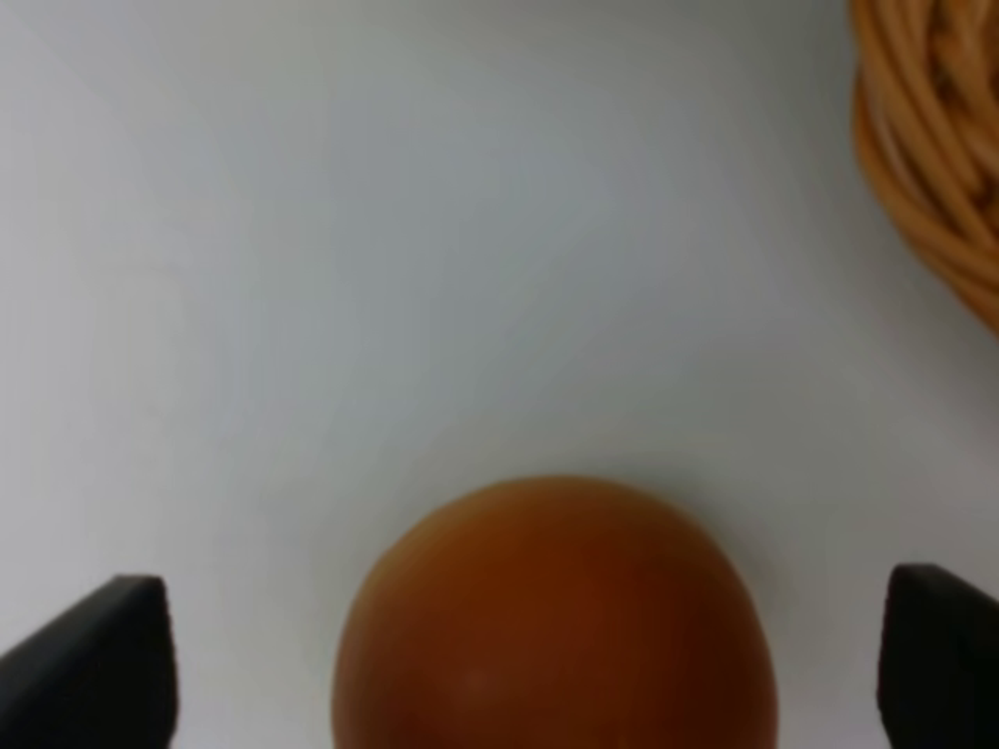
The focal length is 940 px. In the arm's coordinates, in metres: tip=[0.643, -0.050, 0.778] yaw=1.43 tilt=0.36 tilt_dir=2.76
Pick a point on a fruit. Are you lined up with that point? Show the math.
Fruit: at (554, 617)
Going straight down, the gripper lands at: (509, 566)
Error right in the picture ≈ 0.006 m
Error up in the picture ≈ -0.007 m
Picture right, in the arm's axes = (cos(yaw), sin(yaw)) = (cos(1.43), sin(1.43)) = (0.140, 0.990)
Picture up, in the arm's axes = (-sin(yaw), cos(yaw)) = (-0.990, 0.140)
Move = error right × picture right + error up × picture up = 0.006 × (0.140, 0.990) + (-0.007) × (-0.990, 0.140) = (0.008, 0.005) m
Goal = tip + move = (0.643, -0.050) + (0.008, 0.005) = (0.651, -0.045) m
Length of the move = √(0.008² + 0.005²) = 0.009 m
Lined up (within 0.02 m)? 0.009 < 0.02, so yes
